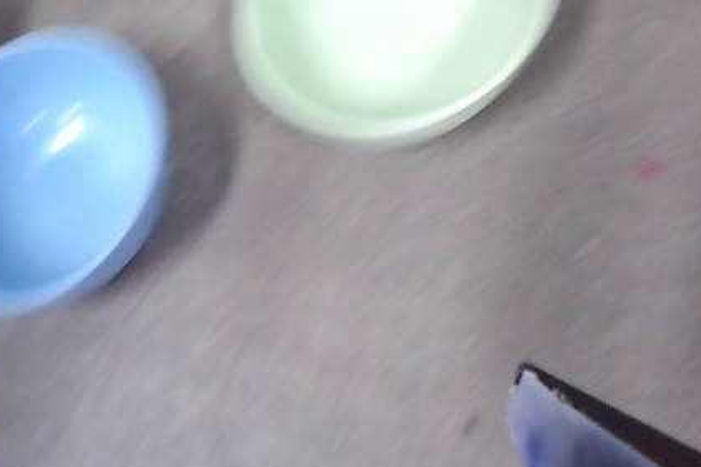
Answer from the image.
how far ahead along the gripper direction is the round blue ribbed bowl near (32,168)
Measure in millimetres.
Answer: roughly 289 millimeters
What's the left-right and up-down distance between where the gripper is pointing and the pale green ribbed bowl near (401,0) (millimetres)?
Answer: right by 76 millimeters, up by 46 millimeters
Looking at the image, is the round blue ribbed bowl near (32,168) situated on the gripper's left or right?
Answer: left
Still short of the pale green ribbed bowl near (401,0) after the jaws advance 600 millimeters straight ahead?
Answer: no
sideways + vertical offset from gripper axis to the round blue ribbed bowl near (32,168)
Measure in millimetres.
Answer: left by 124 millimeters, down by 44 millimeters
